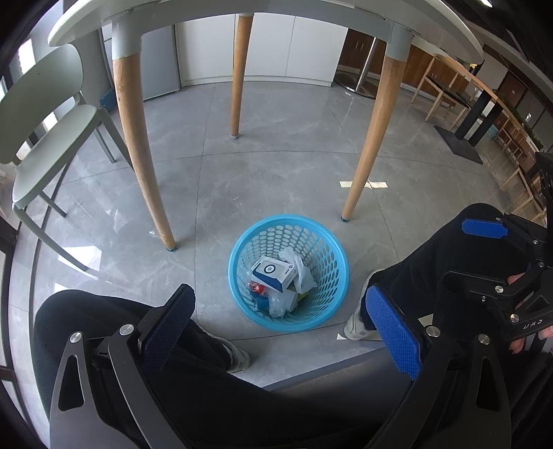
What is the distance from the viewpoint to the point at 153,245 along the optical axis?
681mm

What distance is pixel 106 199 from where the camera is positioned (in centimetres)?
73.7

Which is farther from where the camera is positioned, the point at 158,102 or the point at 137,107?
the point at 158,102

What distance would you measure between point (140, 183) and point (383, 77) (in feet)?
1.878

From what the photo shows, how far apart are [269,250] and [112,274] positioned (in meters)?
0.613

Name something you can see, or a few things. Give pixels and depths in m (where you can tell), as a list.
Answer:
- wooden table legs [141,152]: 0.324 m
- grey tiled floor [276,180]: 0.877 m
- pale green chair [48,137]
- crumpled white plastic bag [301,271]: 0.548 m

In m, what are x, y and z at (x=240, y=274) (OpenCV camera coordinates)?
(-0.094, 0.109, 0.489)

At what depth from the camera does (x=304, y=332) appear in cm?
61.2

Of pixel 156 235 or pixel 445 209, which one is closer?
pixel 156 235

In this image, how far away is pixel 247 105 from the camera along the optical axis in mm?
1139

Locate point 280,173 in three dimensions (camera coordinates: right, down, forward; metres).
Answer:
(0.001, -0.236, 0.895)

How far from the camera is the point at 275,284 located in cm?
52.4

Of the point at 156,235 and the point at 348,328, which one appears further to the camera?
the point at 156,235

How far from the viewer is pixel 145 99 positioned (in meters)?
1.104

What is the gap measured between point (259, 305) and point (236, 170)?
575 mm

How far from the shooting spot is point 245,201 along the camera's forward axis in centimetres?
80.9

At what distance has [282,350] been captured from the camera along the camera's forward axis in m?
0.578

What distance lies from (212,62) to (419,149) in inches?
62.53
